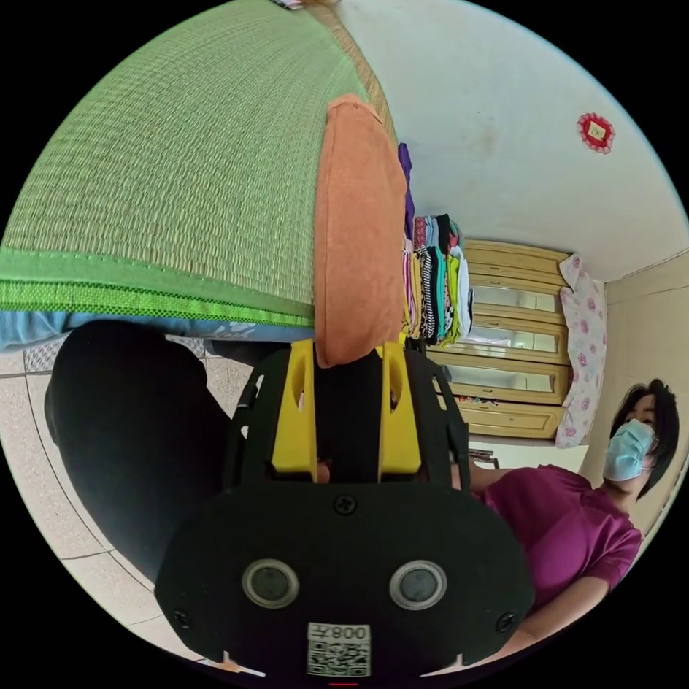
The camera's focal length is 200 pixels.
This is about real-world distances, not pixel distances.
What's the distance between the spot at (485,432) and the spot at (225,270)? Round it.
Answer:
11 feet
distance camera the spot at (414,260)
Round it.
Answer:
4 feet
Report the depth value at the spot at (479,252). Round it.
Answer:
8 feet
So how far is the spot at (482,375) from the spot at (262,239)? Round it.
Answer:
10 feet
Straight-line distance, the spot at (479,252) to the spot at (414,260)? Round it.
Answer:
6 feet
Determine whether the spot at (482,375) is located at a distance greater than 4 feet from the camera. True or false?
Answer:
true
